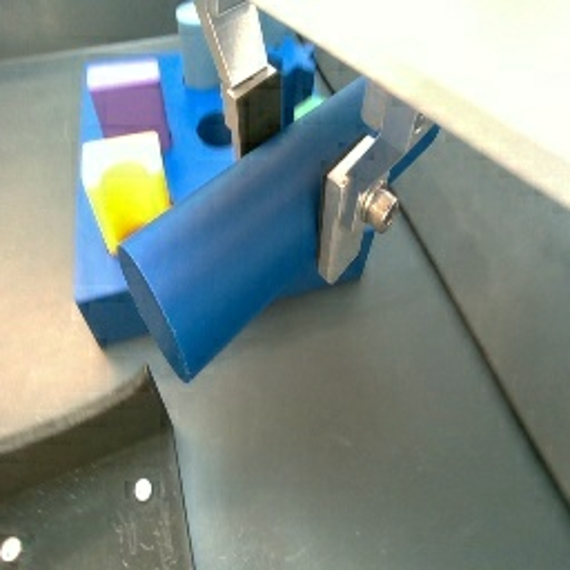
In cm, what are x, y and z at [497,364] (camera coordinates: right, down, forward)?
(17.6, 4.8, 27.7)

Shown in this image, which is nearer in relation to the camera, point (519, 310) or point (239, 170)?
point (239, 170)

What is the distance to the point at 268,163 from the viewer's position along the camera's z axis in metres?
0.120

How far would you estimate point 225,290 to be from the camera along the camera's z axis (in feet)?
0.343

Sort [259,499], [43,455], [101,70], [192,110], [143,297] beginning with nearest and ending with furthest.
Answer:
[143,297], [43,455], [259,499], [101,70], [192,110]

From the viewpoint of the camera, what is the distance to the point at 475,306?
0.295 meters

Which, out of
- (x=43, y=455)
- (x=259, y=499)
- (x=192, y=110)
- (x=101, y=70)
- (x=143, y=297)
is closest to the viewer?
(x=143, y=297)

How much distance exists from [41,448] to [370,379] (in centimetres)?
22.3

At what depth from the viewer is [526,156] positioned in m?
0.053

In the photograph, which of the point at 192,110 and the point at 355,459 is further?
the point at 192,110

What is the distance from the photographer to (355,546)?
0.735ft

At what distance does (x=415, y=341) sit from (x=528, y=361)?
82mm

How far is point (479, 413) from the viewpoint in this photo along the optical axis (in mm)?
270

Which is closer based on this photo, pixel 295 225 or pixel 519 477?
pixel 295 225

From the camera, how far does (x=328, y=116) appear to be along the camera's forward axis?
5.41 inches

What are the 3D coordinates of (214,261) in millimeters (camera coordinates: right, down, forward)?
(-19, -5, 103)

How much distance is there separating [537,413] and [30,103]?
1.809 ft

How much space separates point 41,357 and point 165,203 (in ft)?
0.448

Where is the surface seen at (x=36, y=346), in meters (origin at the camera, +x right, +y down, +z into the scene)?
(-0.190, 0.036, 0.270)

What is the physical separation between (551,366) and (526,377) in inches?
0.66

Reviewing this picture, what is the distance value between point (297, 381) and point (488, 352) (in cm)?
15.9

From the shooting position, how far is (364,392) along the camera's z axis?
0.890 ft

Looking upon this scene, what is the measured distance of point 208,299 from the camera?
10.1 cm
